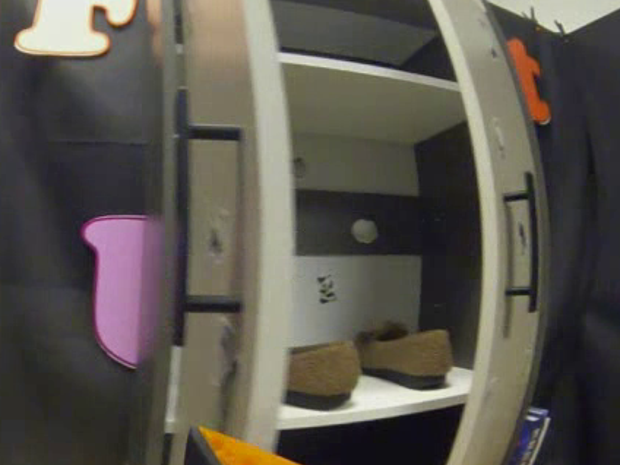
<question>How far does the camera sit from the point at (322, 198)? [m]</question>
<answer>0.788m</answer>
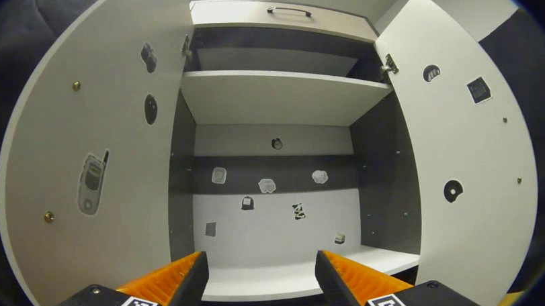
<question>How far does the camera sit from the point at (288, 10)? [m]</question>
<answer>0.471m</answer>
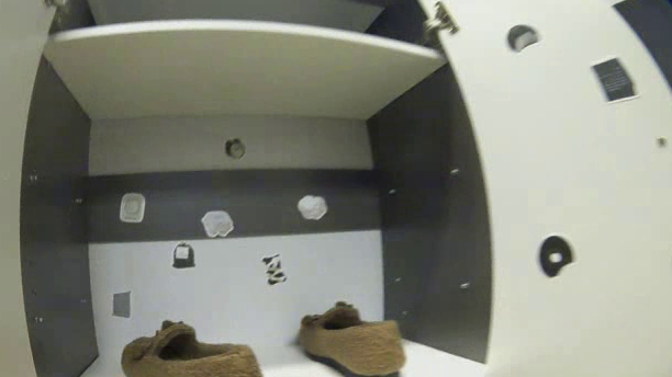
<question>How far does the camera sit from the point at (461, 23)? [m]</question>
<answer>0.390m</answer>
